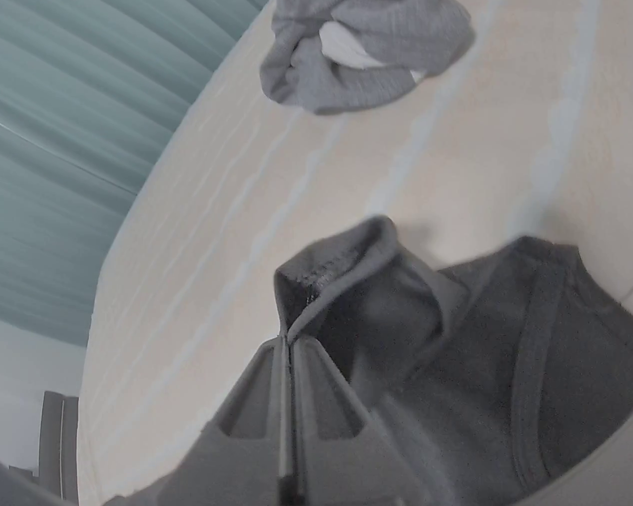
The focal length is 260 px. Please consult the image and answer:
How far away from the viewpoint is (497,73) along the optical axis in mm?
117

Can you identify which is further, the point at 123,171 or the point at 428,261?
the point at 123,171

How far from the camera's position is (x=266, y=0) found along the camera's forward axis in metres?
0.89

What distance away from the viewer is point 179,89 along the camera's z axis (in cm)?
98.9

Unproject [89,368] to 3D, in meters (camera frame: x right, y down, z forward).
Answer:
(-0.676, 0.396, 0.599)

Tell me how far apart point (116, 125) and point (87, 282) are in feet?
3.70

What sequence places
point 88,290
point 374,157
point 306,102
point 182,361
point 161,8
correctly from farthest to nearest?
point 88,290 → point 161,8 → point 182,361 → point 306,102 → point 374,157

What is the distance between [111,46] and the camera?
0.70 m

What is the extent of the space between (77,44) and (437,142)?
1482 mm

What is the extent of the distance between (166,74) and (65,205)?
940mm

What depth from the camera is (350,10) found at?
138 mm

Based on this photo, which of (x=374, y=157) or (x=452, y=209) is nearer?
(x=452, y=209)

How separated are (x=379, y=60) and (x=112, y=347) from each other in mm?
670

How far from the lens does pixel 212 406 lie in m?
0.19

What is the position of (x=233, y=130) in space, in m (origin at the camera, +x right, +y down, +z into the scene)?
(-0.130, -0.190, 0.362)

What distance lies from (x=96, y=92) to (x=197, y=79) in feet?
1.69

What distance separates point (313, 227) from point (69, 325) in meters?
2.45

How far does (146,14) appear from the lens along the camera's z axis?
68.3cm

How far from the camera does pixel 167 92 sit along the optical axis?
3.175 feet

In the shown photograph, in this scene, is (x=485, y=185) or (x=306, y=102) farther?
(x=306, y=102)

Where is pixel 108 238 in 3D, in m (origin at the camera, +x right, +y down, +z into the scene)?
(-1.261, -0.045, 1.282)

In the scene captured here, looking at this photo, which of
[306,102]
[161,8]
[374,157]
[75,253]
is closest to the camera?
[374,157]

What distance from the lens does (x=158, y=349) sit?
0.952 ft
